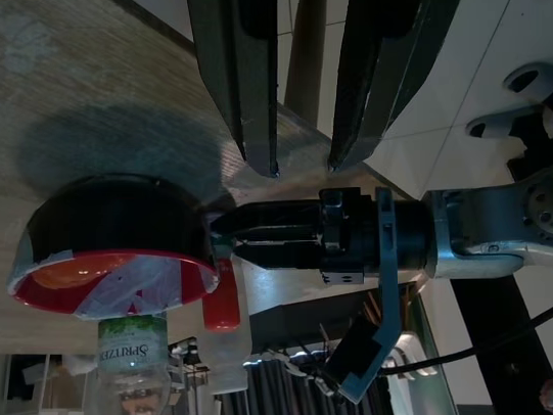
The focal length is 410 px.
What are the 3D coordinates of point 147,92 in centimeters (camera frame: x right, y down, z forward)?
(-6.1, -5.4, 19.1)

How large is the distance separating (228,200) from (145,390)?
176 mm

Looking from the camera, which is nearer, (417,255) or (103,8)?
(103,8)

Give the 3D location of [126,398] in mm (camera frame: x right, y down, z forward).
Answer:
(-123, 156, 322)

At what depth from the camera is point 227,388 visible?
42.0cm

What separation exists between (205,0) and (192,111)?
0.503ft

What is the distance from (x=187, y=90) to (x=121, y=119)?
0.04 m

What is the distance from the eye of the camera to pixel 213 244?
278 mm

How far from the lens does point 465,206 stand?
0.845ft

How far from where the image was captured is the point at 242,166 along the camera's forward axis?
0.839 ft

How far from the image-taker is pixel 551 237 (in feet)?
0.78

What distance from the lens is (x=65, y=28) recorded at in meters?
0.15

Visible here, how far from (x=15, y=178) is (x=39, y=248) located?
0.160 feet

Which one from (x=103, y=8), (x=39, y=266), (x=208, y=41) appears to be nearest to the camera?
(x=208, y=41)

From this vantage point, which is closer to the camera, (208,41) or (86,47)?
(208,41)

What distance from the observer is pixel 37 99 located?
182 millimetres

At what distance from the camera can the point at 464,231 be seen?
255 millimetres

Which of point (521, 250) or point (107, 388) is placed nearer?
point (521, 250)

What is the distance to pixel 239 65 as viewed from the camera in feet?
0.23

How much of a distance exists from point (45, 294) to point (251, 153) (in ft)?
0.84

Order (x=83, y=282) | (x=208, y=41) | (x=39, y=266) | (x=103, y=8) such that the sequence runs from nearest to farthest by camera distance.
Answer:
(x=208, y=41) → (x=103, y=8) → (x=39, y=266) → (x=83, y=282)

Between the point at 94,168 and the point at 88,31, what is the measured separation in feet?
0.32

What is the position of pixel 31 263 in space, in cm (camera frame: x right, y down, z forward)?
(-13.2, 3.0, 21.2)
